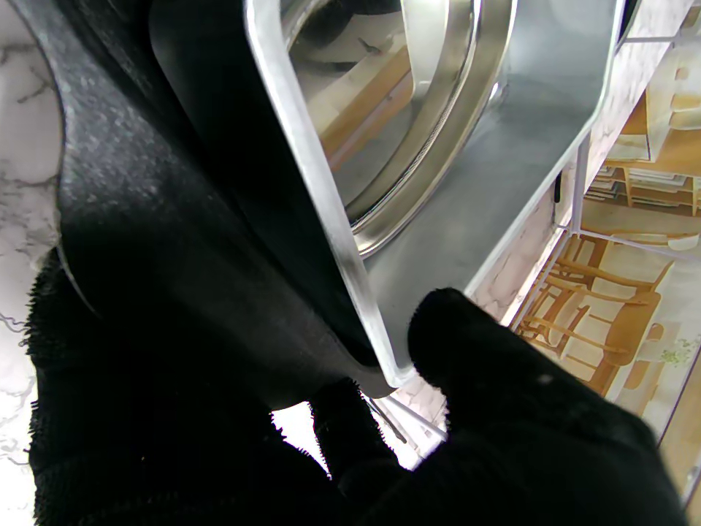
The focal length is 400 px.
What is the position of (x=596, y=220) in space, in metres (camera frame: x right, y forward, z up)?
(0.594, 1.039, 0.104)

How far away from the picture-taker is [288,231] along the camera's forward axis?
0.315ft

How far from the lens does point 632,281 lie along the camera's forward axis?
90.6 cm

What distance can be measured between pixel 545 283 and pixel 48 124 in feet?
3.358

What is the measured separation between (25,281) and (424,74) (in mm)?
183

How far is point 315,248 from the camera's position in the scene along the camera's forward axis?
0.097 metres

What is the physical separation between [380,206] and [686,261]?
37.34 inches

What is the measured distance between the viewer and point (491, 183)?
22.1 centimetres

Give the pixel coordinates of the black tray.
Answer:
(158,242)

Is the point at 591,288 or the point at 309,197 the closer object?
the point at 309,197

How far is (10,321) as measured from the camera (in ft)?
0.366

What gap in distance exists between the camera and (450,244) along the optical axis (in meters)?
0.201

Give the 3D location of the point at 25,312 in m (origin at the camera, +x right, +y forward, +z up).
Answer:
(-0.101, 0.114, -0.015)

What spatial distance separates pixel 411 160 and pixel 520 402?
153 mm

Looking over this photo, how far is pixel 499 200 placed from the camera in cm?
21.7

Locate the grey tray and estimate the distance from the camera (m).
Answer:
(464, 242), 0.202 m

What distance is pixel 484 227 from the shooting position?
0.206 meters

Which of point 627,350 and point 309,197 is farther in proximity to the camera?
point 627,350

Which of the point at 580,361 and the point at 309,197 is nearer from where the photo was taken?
the point at 309,197
